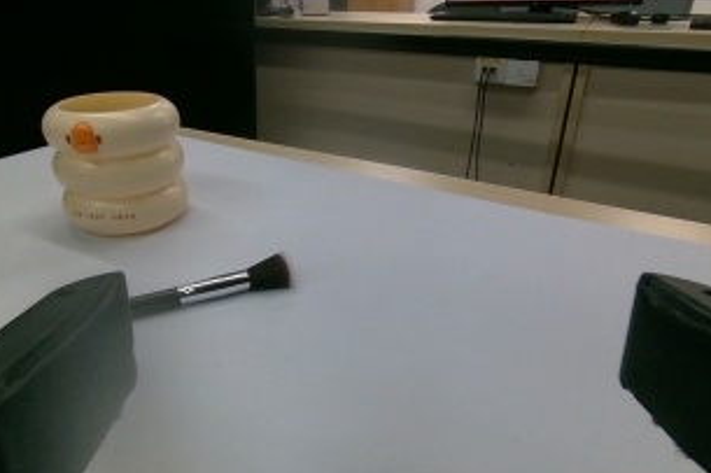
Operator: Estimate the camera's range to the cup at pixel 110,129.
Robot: 37 centimeters
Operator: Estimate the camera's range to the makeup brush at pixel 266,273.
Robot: 34 centimeters
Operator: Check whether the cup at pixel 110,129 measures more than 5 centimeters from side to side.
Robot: yes
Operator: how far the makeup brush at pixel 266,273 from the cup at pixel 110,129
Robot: 16 centimeters
